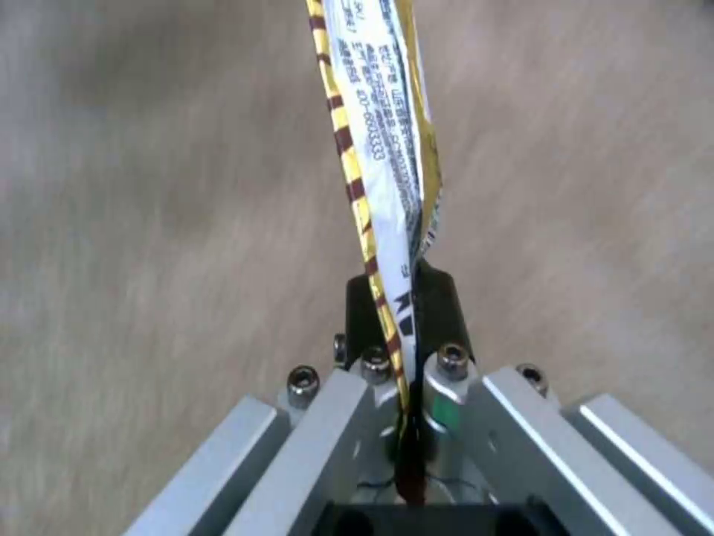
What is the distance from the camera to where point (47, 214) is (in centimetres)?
31.5

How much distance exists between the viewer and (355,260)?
1.013 feet

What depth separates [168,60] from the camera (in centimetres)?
39.4

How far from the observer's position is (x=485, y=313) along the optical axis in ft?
0.97

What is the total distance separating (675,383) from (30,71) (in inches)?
25.16

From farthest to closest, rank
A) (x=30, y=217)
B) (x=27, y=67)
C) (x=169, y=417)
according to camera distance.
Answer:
(x=27, y=67) > (x=30, y=217) > (x=169, y=417)

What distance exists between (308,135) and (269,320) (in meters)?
0.15

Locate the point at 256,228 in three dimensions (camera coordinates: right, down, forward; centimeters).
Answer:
(-8.8, -2.7, 31.7)

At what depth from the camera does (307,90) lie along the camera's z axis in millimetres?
384

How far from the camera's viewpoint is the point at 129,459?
0.24 m

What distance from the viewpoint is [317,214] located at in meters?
0.33

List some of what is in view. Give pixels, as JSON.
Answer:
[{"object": "flat silvery-gold snack wrapper", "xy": [387, 127]}]

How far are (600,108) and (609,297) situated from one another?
17.9 cm

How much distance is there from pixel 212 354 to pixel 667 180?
1.443 feet

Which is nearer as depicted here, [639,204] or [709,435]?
[709,435]

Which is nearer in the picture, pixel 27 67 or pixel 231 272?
pixel 231 272

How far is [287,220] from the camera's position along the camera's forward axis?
12.67 inches

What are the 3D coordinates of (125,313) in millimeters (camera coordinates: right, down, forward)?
(-183, 26, 284)
